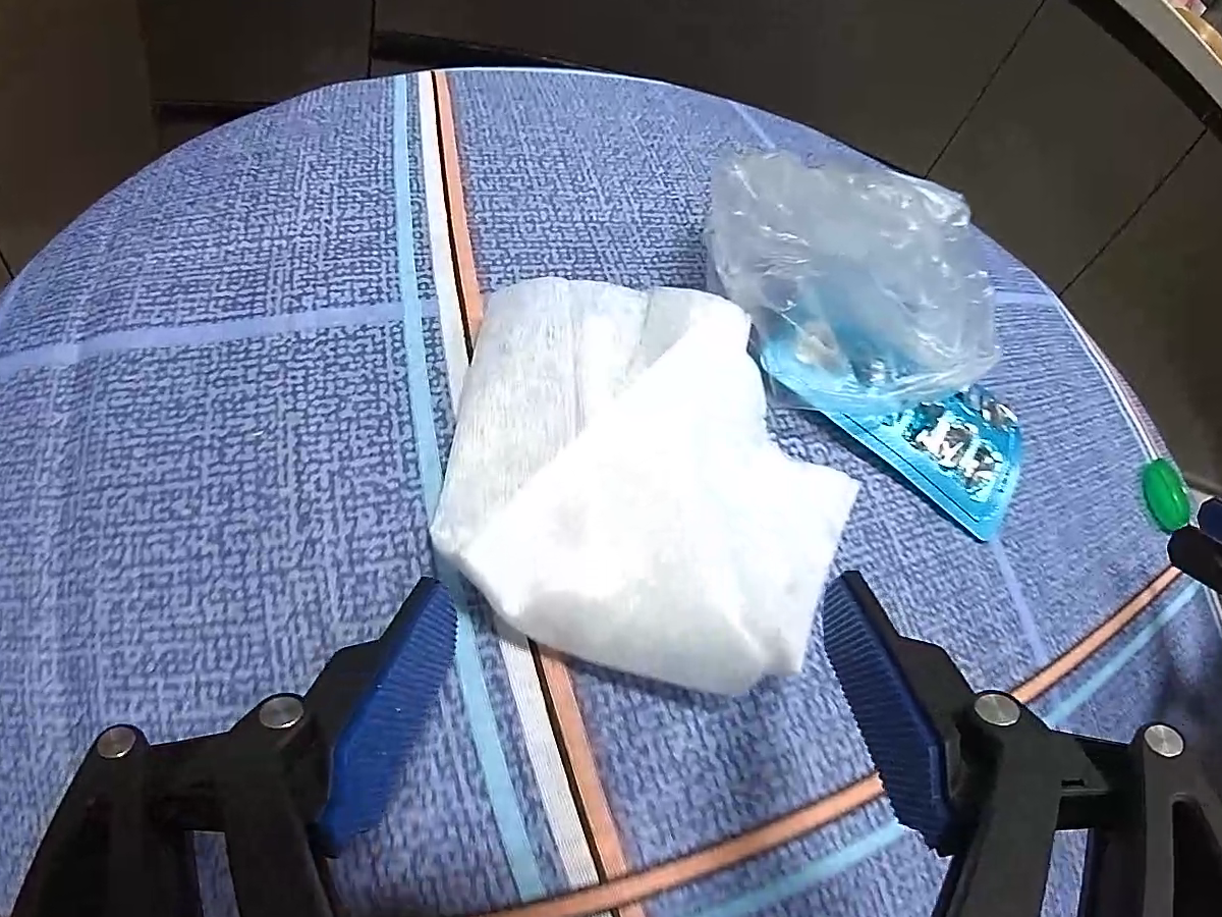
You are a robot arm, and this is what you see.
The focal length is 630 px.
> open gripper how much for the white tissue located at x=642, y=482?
about 10.3 cm
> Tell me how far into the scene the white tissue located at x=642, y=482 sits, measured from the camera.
about 14.1 cm
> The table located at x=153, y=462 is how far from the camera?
about 12.5 cm
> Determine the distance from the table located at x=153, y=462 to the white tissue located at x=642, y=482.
about 12.9 cm
